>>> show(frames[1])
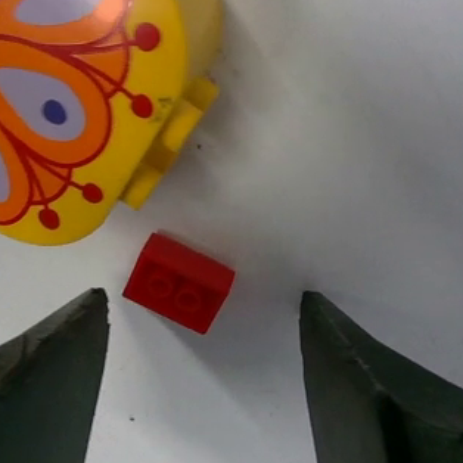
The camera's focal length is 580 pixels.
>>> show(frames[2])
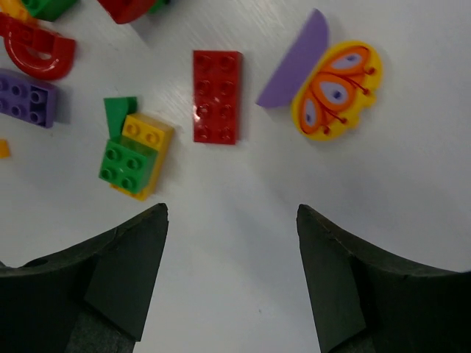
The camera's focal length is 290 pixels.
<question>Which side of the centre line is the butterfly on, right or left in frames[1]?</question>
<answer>left</answer>
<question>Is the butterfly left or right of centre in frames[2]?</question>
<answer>right</answer>
